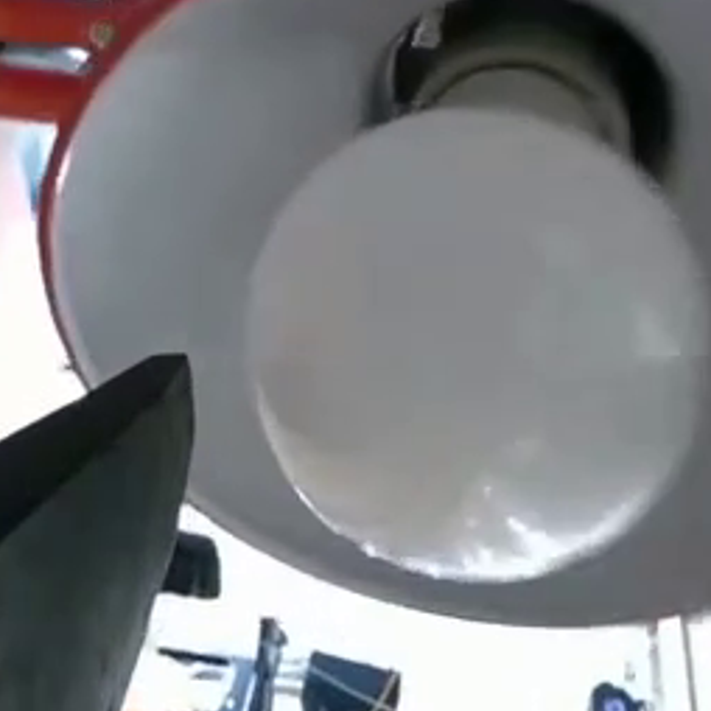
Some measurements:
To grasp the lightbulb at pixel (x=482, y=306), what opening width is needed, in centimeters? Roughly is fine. 6 centimeters
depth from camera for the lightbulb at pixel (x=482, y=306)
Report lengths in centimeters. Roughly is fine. 11 centimeters
